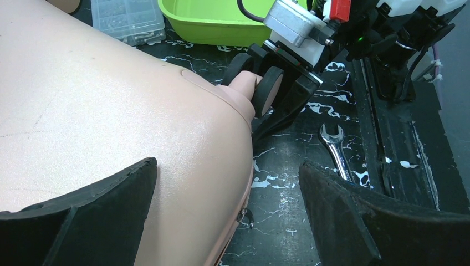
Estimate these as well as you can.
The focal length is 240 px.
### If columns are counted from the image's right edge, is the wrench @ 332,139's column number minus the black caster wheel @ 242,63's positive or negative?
Negative

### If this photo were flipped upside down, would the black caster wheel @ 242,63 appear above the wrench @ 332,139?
No

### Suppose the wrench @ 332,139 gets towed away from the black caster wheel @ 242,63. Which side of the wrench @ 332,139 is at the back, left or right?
Left

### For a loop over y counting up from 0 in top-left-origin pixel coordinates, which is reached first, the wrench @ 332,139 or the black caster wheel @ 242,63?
The black caster wheel

